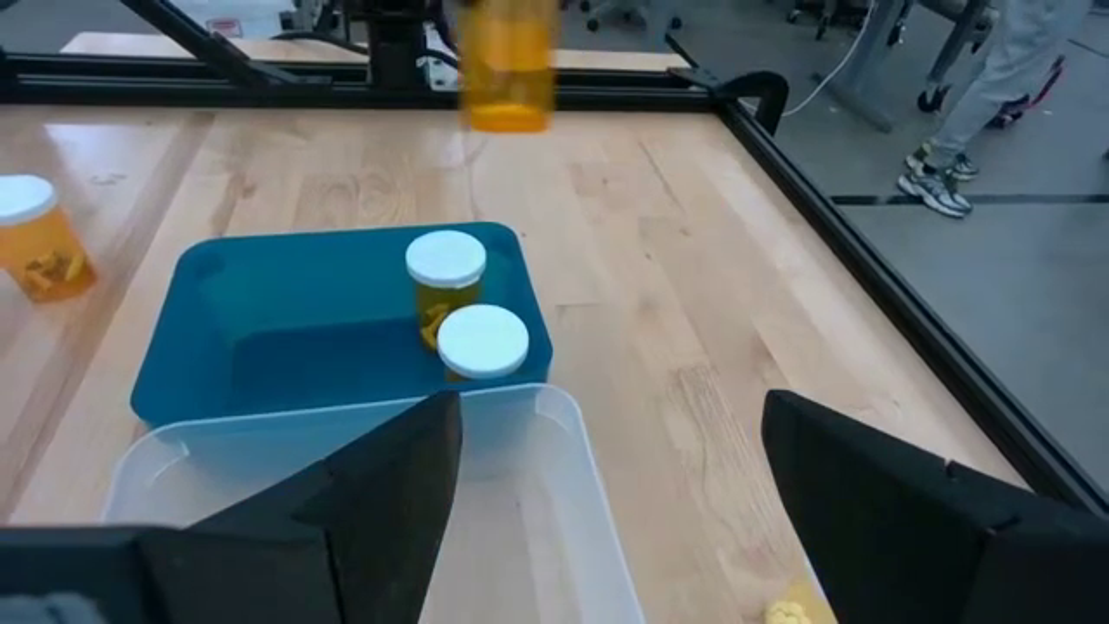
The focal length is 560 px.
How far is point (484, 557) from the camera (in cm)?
26.7
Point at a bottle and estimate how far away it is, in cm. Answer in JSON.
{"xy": [510, 26], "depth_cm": 22.0}
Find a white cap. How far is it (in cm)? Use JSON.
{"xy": [482, 331], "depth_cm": 27.9}
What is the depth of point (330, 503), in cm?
6.3
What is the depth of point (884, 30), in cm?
273.9
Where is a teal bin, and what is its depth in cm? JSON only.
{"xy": [286, 330], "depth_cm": 35.5}
